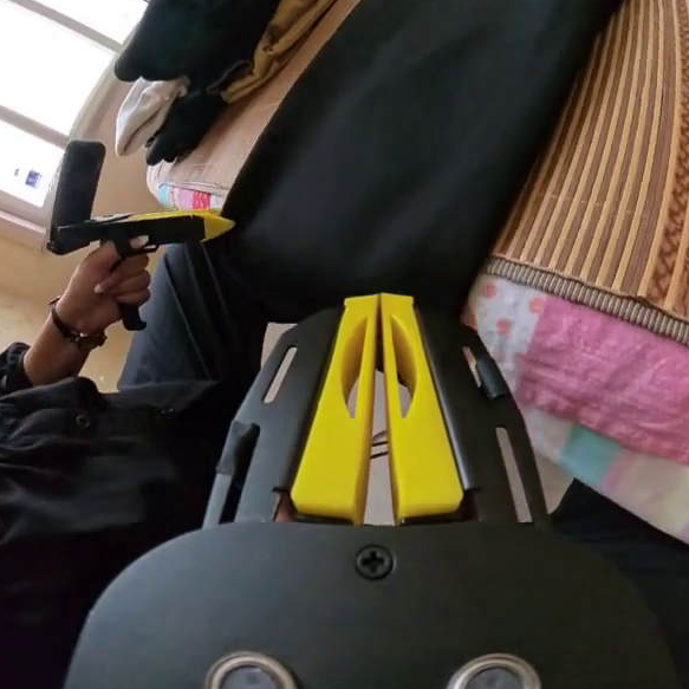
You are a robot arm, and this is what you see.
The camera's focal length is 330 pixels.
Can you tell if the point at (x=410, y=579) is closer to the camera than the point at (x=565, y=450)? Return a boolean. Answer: True
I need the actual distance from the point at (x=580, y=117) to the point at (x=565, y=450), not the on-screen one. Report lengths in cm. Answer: The direct distance between the point at (x=580, y=117) and the point at (x=565, y=450) works out to 19.2 cm.
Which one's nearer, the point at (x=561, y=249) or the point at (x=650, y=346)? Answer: For the point at (x=561, y=249) versus the point at (x=650, y=346), closer to the camera is the point at (x=650, y=346).
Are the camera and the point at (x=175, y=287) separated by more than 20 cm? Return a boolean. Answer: True
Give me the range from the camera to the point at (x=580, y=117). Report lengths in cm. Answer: The z-distance from the camera to the point at (x=580, y=117) is 13.2 cm.
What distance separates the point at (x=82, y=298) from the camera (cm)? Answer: The z-distance from the camera to the point at (x=82, y=298) is 27.3 cm.
